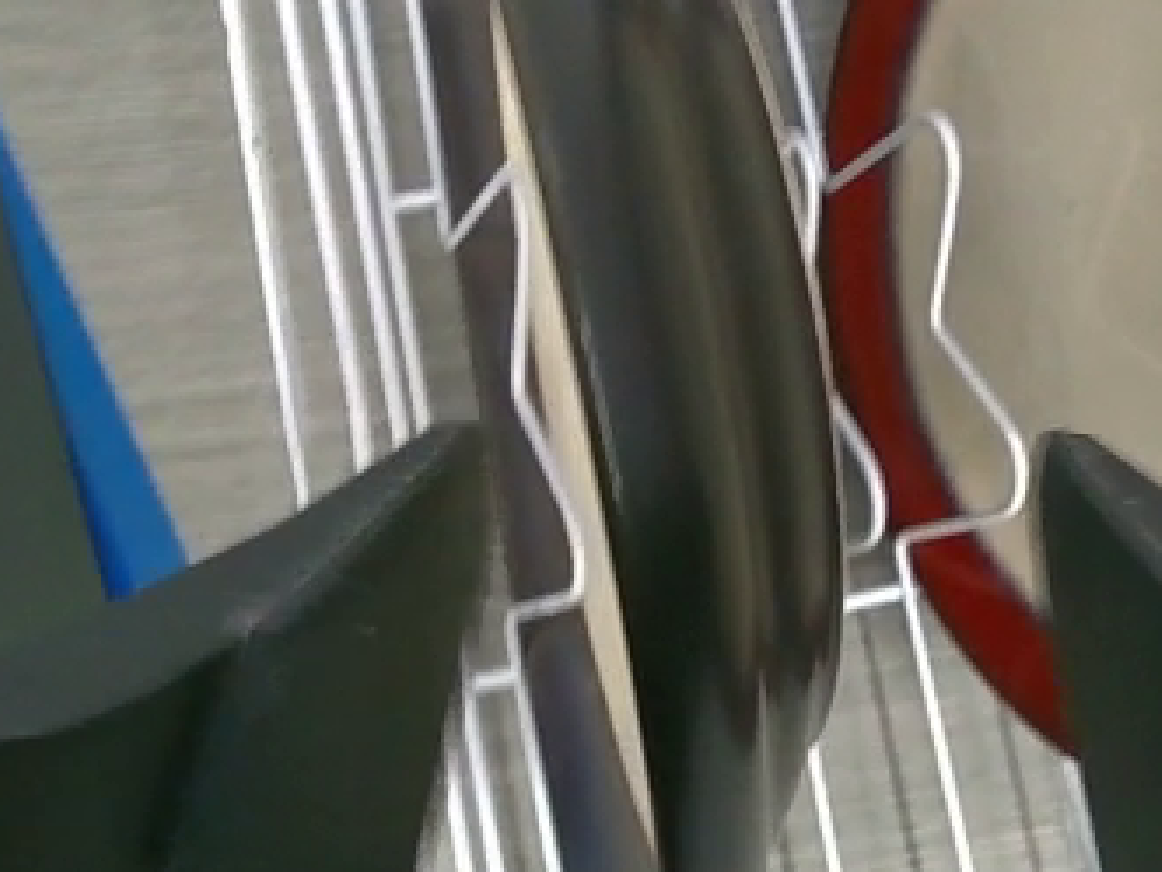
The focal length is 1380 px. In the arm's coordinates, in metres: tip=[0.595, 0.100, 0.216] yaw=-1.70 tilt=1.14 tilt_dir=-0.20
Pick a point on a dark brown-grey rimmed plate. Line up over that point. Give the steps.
Dark brown-grey rimmed plate: at (652, 432)
Going straight down, the gripper lands at: (636, 569)
Gap right in the picture ≈ -0.013 m
Gap up in the picture ≈ -0.003 m
Picture right, in the arm's axes = (cos(yaw), sin(yaw)) = (cos(-1.70), sin(-1.70)) = (-0.129, -0.992)
Picture up, in the arm's axes = (-sin(yaw), cos(yaw)) = (0.992, -0.129)
Move = gap right × picture right + gap up × picture up = -0.013 × (-0.129, -0.992) + (-0.003) × (0.992, -0.129) = (-0.001, 0.013) m
Target = tip + move = (0.595, 0.100) + (-0.001, 0.013) = (0.594, 0.113) m
Length of the move = √((-0.001)² + 0.013²) = 0.013 m
Lined up before the move (within 0.02 m)? 0.013 < 0.02, so yes
